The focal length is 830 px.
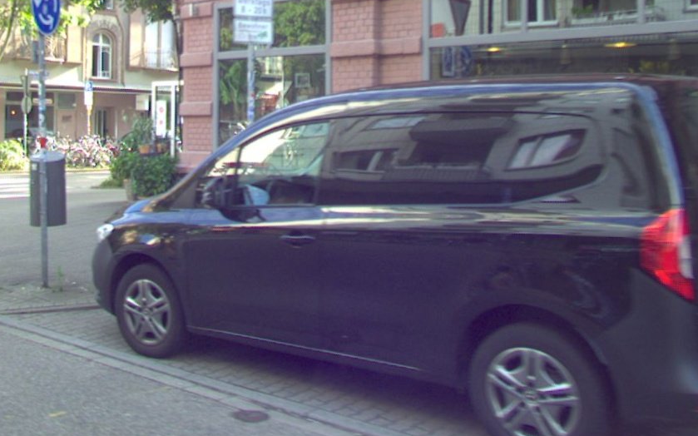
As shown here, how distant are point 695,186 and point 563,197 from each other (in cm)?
53

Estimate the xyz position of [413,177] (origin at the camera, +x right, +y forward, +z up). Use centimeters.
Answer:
(32, 441, 21)

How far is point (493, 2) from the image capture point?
1407 cm

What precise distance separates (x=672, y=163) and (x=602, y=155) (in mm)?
291

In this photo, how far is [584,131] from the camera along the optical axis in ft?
13.1

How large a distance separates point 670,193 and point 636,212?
21 cm

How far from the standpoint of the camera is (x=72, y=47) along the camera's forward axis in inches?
1389

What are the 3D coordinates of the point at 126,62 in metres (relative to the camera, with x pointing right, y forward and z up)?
(-10.52, 37.81, 7.05)

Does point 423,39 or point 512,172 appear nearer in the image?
point 512,172

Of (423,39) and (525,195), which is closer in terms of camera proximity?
(525,195)

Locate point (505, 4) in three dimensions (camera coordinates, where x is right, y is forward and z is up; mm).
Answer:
(2576, 14001, 3448)

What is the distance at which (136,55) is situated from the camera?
3825cm

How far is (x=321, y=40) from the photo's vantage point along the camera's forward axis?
10.4 metres

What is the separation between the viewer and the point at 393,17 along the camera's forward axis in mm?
9913

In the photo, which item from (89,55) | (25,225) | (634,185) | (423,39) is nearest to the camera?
(634,185)

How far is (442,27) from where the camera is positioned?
9.91 meters

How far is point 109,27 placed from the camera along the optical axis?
37.0m

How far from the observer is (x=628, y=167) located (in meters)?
3.93

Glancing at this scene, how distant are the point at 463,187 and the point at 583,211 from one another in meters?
0.60

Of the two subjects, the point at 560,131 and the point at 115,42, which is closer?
the point at 560,131

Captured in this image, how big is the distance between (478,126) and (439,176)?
12.3 inches

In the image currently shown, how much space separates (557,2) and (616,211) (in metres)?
10.7

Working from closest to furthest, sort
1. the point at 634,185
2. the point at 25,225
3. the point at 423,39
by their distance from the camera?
the point at 634,185 < the point at 423,39 < the point at 25,225
